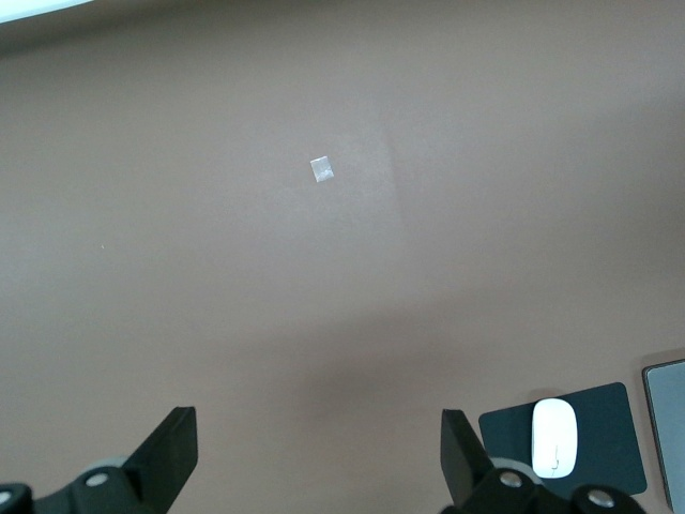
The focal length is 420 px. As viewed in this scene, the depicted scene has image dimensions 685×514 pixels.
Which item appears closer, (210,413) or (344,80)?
(344,80)

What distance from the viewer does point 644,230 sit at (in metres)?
0.549

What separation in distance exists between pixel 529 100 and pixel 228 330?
0.508 meters

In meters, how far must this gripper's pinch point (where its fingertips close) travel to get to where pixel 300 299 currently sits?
0.408

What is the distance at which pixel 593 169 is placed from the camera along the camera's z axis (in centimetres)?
54.5

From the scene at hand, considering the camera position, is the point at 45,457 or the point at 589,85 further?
the point at 45,457

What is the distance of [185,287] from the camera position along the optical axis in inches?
22.53

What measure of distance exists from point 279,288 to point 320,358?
0.111 metres

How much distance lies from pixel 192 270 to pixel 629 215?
23.43 inches

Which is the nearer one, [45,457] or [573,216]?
[573,216]

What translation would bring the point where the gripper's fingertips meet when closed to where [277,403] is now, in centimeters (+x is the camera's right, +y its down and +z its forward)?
(-8.5, 13.6, 41.6)

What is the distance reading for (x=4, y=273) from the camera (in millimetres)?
578

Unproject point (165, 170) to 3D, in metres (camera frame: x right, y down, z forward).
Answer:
(-0.245, -0.124, 0.561)

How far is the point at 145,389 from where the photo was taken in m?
0.584

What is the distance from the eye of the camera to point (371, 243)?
1.840 feet

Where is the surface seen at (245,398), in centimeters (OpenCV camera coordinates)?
(-14.1, 19.3, 58.1)

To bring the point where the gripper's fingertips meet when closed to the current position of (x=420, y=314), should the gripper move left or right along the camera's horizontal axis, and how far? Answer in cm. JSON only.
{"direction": "right", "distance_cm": 11.1}

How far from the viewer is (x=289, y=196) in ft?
1.836

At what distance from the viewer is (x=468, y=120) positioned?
0.545m

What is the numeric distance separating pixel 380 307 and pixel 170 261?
296 millimetres

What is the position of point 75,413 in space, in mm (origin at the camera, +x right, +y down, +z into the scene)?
(-388, 219, 590)

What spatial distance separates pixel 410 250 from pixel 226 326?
27.4 centimetres

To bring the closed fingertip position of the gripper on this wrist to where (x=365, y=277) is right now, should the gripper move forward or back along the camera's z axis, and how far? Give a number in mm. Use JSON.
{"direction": "forward", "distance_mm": 400}

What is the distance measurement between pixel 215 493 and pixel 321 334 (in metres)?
0.280

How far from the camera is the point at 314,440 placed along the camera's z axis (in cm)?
58.3
